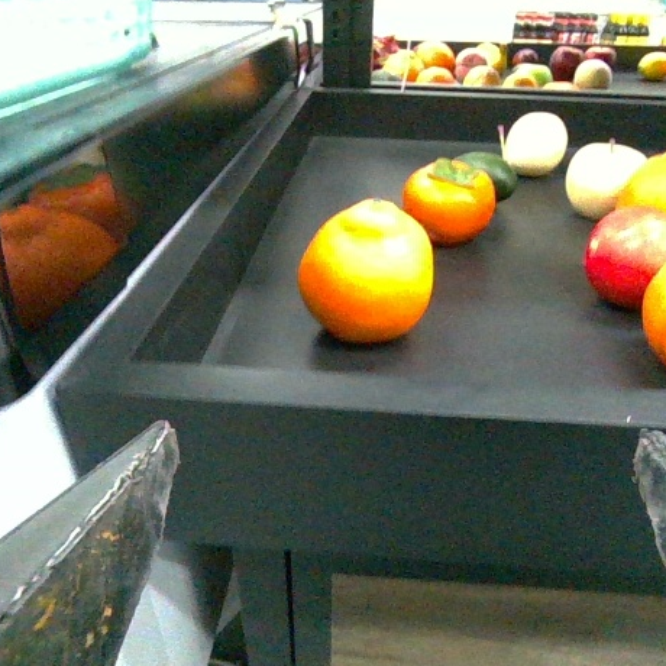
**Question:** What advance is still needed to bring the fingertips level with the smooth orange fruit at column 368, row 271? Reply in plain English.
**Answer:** Close to 9.6 inches.

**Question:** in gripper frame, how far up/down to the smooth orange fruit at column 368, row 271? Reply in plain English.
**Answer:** Go 3.1 inches down.

